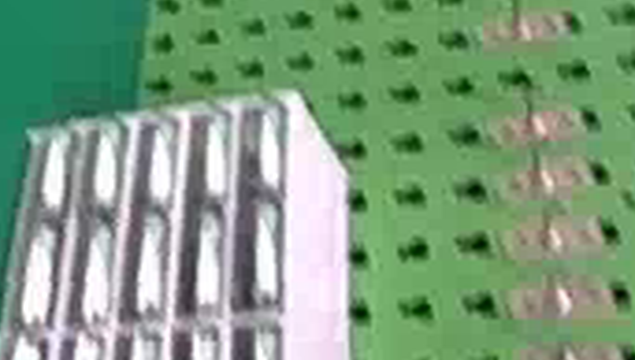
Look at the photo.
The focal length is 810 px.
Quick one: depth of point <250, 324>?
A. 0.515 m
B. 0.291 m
A.
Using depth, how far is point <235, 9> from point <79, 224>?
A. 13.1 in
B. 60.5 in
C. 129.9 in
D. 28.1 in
A.
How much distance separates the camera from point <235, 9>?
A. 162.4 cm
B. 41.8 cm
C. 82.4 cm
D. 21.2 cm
C.
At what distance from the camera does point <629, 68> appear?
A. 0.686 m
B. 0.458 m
A.
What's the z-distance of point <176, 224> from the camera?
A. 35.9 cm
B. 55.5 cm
B.
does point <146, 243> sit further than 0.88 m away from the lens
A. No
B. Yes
A.
